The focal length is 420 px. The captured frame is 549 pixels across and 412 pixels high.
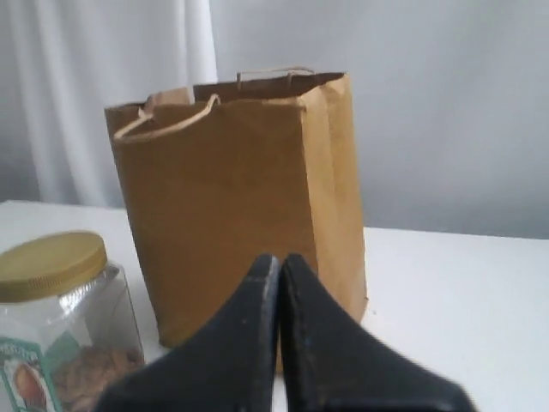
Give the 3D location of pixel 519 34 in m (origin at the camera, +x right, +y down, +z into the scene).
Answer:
(0.364, -0.228, 0.633)

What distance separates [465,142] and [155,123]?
546 mm

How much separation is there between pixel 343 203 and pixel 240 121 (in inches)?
5.60

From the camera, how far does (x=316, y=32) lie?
77.2 centimetres

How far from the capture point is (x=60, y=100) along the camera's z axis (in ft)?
3.336

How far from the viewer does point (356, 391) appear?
0.054 m

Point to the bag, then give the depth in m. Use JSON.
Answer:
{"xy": [240, 196], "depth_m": 0.360}

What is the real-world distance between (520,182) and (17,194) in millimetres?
1257

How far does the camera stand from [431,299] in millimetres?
517

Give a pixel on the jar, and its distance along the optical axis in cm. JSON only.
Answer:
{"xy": [60, 317], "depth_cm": 33.9}

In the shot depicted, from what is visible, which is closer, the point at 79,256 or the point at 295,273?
the point at 295,273

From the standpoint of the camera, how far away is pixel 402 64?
0.720 metres

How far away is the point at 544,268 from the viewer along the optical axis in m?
0.560

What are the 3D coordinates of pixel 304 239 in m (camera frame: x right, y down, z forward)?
(0.025, 0.042, 0.352)

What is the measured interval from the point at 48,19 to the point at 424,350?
1.030m

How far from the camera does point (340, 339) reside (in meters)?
0.073

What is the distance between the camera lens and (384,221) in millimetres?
815

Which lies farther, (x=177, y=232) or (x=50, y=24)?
(x=50, y=24)
